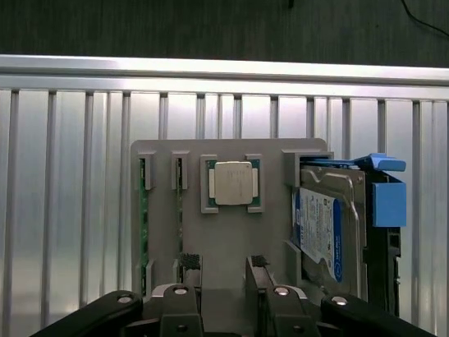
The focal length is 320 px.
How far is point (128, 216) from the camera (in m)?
0.342
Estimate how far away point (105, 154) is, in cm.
34.5
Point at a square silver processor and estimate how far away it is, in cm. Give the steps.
Pixel: (234, 177)
Edge pixels: (233, 161), (233, 205)
Apparent size = 205 − 161 = 44 px
True size ≈ 4.4 cm
Distance = focal length × true size ÷ apparent size = 320 × 4.4 ÷ 44 = 32.0 cm
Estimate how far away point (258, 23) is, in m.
1.215
